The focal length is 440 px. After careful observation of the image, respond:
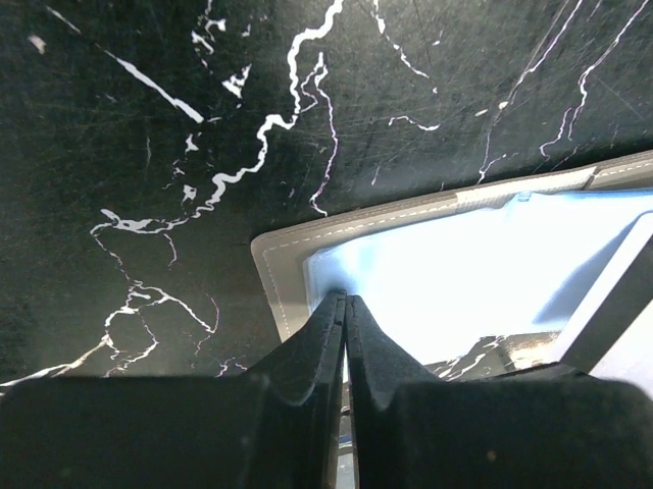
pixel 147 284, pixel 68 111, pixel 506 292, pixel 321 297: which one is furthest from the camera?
pixel 506 292

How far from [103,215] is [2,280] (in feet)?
0.108

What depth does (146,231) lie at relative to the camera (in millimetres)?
106

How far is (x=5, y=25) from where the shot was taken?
65 mm

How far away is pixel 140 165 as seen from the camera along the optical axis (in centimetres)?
9.0

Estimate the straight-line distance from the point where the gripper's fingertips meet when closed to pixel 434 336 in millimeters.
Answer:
56

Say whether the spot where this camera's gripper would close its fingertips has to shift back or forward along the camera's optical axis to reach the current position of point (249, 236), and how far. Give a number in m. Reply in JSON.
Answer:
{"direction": "back", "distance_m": 0.032}

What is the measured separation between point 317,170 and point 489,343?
0.635 feet

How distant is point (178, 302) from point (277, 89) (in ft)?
0.251

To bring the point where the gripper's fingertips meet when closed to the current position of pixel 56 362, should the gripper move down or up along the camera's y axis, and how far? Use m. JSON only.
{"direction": "down", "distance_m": 0.019}

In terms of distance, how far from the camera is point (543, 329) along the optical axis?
0.197 meters

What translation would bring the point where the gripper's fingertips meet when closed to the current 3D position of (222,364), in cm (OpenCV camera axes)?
(-4.7, 2.9, 2.9)

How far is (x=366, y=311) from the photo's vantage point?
4.80 inches

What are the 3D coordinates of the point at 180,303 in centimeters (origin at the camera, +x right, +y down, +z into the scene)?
(-4.4, 1.8, 13.4)

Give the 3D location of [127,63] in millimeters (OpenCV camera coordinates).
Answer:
(-32, -29, 73)

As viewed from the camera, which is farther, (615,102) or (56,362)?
(56,362)

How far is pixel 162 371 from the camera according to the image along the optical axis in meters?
0.168

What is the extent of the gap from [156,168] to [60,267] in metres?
0.039

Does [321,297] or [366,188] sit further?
[321,297]

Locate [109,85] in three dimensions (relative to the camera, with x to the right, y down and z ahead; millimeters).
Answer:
(-36, -27, 75)

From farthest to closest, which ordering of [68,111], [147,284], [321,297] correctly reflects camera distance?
[321,297] > [147,284] > [68,111]

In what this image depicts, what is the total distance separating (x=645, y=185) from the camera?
5.43 inches

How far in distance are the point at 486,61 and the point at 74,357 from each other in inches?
5.75

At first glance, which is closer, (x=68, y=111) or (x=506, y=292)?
(x=68, y=111)

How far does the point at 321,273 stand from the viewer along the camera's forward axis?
0.133 m

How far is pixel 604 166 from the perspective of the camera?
0.125m

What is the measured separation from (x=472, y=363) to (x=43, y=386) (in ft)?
0.915
